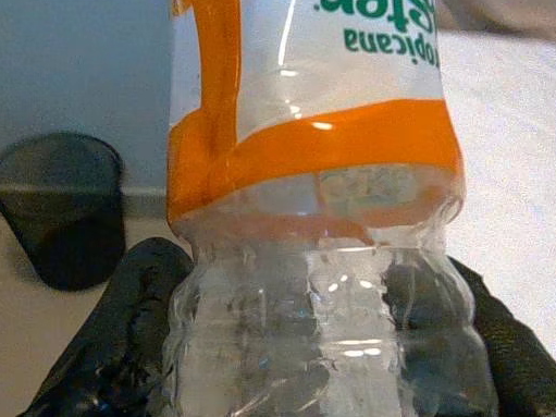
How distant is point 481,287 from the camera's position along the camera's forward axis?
74 millimetres

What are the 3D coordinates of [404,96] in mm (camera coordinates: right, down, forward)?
(19, -17, 69)

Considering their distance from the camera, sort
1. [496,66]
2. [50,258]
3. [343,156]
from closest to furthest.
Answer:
[343,156] → [496,66] → [50,258]

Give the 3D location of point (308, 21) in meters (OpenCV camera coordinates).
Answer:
(0.005, -0.029, 0.069)

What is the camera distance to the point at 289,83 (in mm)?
68

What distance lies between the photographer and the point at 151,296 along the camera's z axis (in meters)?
0.07

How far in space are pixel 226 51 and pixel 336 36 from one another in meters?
0.02

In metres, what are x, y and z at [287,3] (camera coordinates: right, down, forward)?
(0.002, -0.032, 0.070)

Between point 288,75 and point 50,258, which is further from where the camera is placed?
point 50,258

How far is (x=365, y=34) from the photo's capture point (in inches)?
2.73

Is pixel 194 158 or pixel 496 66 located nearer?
pixel 194 158

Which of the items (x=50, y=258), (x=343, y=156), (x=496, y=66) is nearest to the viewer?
(x=343, y=156)

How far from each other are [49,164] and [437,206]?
1.02 meters

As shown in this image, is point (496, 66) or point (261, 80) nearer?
point (261, 80)

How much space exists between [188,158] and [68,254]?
890 mm

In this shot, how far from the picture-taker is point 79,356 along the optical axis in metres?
0.06

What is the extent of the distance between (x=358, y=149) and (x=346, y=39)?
0.059 feet

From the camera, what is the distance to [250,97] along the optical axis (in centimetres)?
6.9

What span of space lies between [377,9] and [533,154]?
41.2 centimetres

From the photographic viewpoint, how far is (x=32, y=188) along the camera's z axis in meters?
0.97

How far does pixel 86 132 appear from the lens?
2.985 feet

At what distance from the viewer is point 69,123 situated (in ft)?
2.94

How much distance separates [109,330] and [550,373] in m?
0.06
